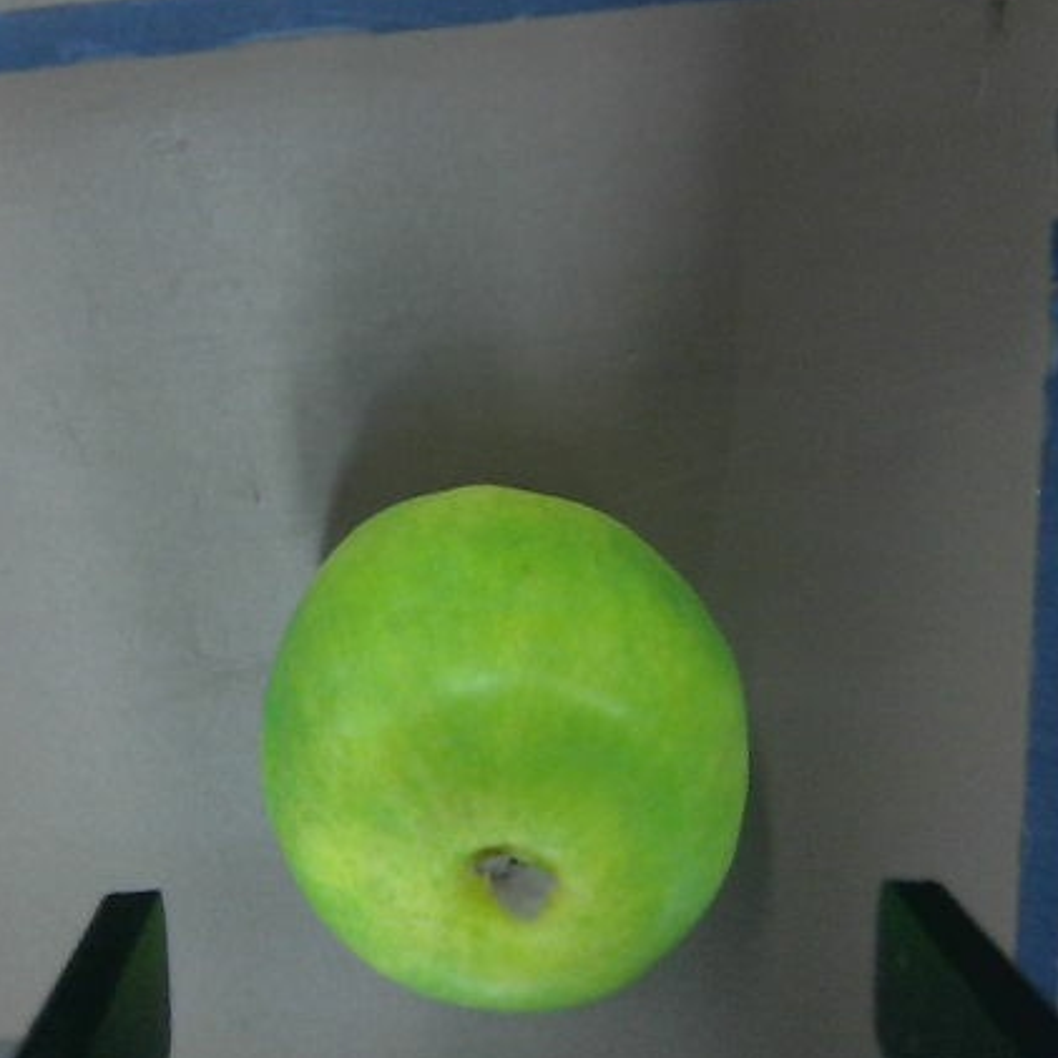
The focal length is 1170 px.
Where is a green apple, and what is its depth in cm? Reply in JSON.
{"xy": [503, 760], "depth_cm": 16.1}
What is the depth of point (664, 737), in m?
0.17
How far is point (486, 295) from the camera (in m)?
0.21
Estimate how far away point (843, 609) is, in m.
0.22
